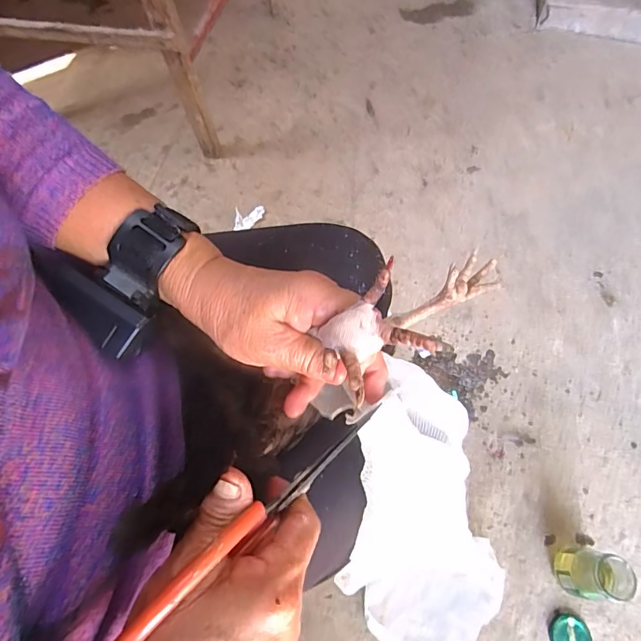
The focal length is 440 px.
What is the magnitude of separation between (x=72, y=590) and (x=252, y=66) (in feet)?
3.92

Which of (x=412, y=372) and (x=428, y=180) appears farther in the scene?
(x=428, y=180)

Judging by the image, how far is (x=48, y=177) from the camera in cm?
26.4

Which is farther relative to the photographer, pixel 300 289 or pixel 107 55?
pixel 107 55

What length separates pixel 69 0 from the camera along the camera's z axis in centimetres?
128.3

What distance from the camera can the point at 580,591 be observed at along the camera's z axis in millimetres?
590

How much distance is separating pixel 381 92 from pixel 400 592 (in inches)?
41.19

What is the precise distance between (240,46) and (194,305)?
117.2 cm

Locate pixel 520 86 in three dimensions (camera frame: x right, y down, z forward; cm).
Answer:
(50.5, -59.0, 102.5)

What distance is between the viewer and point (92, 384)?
0.27 m

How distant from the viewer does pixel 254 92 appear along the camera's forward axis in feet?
3.54

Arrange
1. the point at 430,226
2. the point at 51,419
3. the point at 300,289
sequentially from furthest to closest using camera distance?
the point at 430,226, the point at 300,289, the point at 51,419

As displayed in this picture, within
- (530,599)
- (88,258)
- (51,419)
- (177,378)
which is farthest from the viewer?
(530,599)

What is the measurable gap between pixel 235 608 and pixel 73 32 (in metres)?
0.92

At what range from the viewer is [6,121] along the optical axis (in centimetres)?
25.7

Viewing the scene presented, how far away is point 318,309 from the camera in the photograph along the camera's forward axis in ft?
0.85

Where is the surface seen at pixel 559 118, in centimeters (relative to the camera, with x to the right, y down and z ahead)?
(56.9, -48.1, 96.7)

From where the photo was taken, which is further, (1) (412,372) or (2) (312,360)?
(1) (412,372)

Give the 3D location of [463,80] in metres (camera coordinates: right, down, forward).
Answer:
(0.366, -0.616, 1.051)

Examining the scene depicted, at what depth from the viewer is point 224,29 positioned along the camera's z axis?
1.21 metres

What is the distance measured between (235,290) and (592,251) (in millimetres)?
837

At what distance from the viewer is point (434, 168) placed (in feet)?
3.17

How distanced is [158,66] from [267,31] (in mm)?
312
